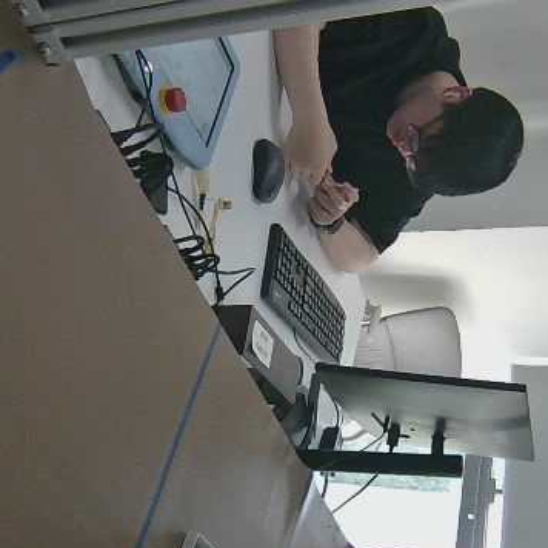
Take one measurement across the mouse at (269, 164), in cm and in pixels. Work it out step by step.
Actual size ≈ 10.1 cm
Edge pixels: (269, 140), (269, 202)
Size in the image = 202 - 140 = 62 px
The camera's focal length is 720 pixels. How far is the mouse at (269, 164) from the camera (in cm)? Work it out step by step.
Distance = focal length × actual size / size in the image = 720 × 10.1 / 62 = 117.3 cm
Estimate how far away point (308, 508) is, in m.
1.200
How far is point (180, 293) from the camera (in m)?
0.784
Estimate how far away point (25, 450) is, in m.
0.566
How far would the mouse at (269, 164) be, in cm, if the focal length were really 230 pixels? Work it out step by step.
Distance = focal length × actual size / size in the image = 230 × 10.1 / 62 = 37.5 cm
